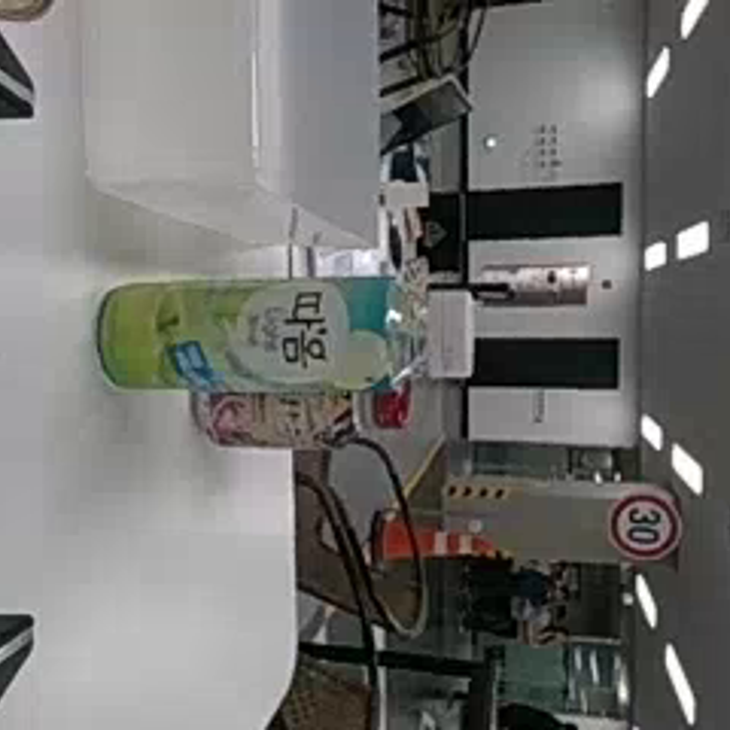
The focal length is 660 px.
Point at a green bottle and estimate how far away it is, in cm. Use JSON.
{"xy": [290, 336], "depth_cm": 30.3}
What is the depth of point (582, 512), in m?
7.944
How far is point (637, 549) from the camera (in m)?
4.473
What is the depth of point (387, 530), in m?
4.555
